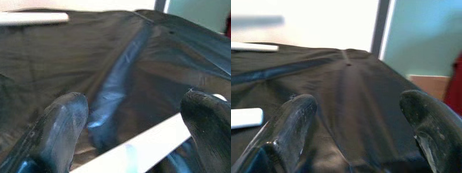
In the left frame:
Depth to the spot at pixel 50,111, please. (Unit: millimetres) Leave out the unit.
72
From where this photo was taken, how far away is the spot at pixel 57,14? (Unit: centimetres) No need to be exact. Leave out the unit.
47
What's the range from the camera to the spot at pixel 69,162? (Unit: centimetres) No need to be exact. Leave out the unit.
8
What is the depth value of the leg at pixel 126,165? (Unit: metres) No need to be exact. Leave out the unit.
0.13
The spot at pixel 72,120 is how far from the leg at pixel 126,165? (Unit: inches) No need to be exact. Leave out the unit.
3
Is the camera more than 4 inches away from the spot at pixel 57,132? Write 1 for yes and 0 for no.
0
